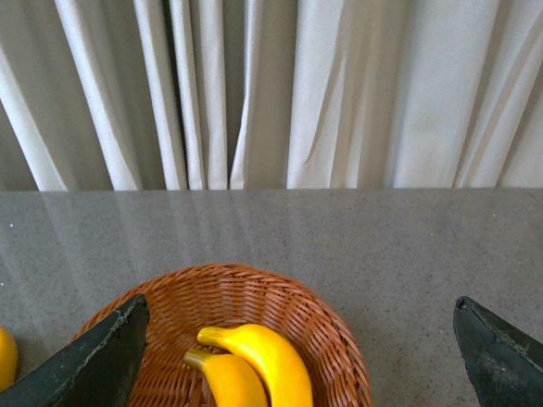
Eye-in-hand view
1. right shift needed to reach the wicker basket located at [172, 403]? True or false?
false
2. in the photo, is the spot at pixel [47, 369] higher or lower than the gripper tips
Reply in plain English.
In the photo, the spot at pixel [47, 369] appears lower than the gripper tips.
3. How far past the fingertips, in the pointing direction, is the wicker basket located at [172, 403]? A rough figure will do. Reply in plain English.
The axial distance from the jaws to the wicker basket located at [172, 403] is 12 centimeters.
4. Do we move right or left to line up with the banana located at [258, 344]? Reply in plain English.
In the photo, the banana located at [258, 344] is found to the left of the gripper.
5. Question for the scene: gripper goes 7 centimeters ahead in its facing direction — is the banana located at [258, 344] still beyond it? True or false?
true
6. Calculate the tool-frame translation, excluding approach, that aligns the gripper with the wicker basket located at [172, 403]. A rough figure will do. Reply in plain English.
To line the gripper up with the wicker basket located at [172, 403] in its own frame, it should move 9 centimeters left and 22 centimeters down.
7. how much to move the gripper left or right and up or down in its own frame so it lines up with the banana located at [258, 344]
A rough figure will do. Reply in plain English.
Aligning the claw with the banana located at [258, 344] in the gripper's frame takes 2 centimeters left and 18 centimeters down.
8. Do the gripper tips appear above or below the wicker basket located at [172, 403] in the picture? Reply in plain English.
The gripper tips appear above the wicker basket located at [172, 403] in the picture.
